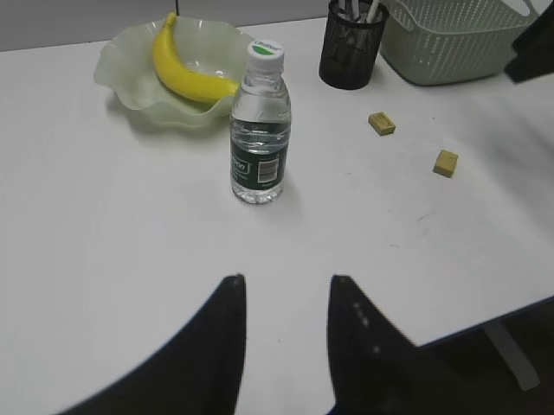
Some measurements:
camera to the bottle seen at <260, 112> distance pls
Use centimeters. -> roughly 37.5 centimeters
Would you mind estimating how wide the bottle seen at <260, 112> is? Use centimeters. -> roughly 5.5 centimeters
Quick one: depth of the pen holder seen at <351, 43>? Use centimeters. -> roughly 56.6 centimeters
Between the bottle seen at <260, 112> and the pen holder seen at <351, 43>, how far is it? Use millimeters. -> roughly 255 millimeters
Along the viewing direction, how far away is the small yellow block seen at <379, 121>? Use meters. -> roughly 0.554 meters
